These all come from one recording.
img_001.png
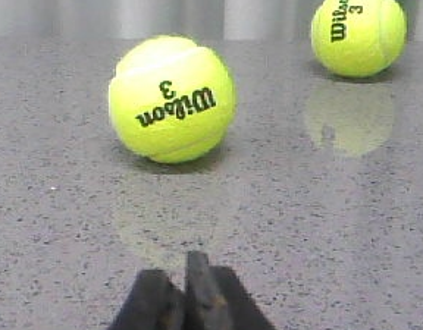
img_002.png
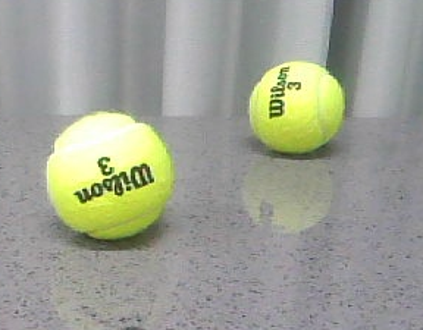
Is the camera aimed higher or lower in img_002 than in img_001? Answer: higher
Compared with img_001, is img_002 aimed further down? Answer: no
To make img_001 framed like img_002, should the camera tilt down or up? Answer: up
